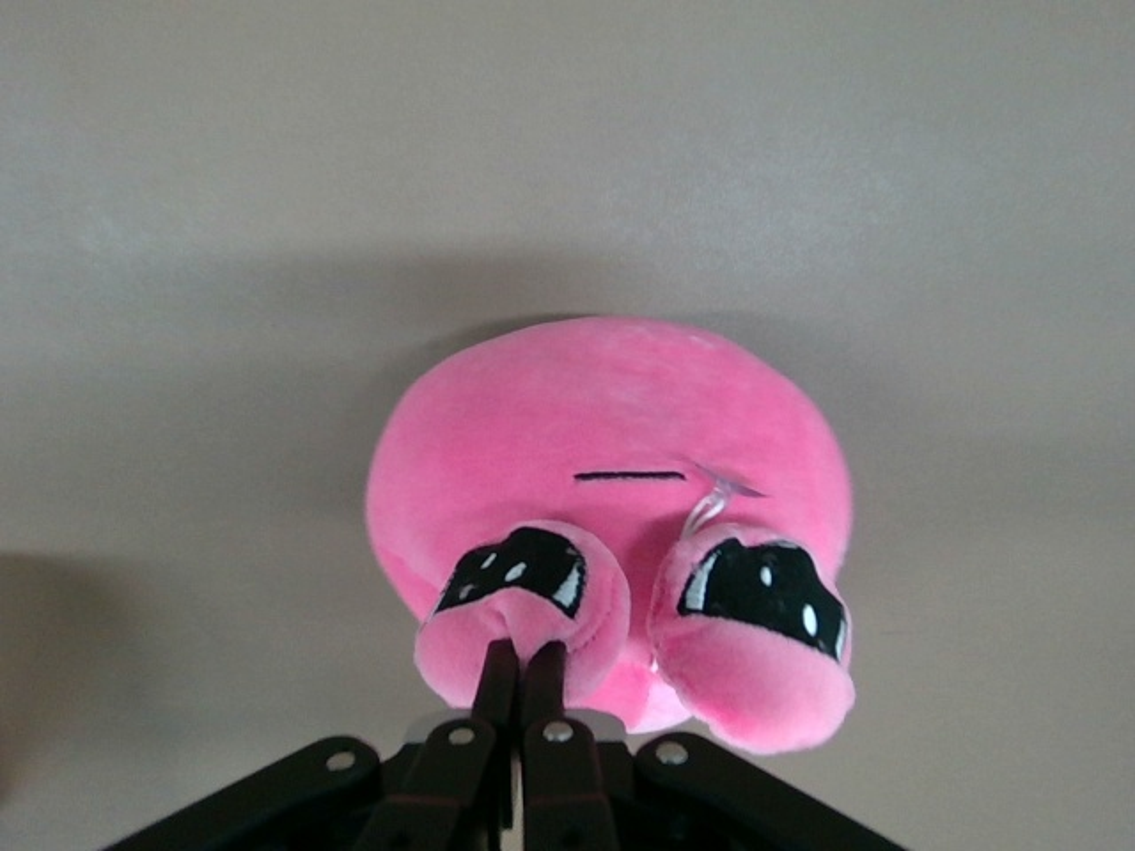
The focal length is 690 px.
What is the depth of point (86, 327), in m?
0.342
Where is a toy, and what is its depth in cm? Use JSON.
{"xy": [616, 488], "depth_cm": 20.0}
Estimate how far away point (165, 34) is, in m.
0.305
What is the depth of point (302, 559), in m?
0.370
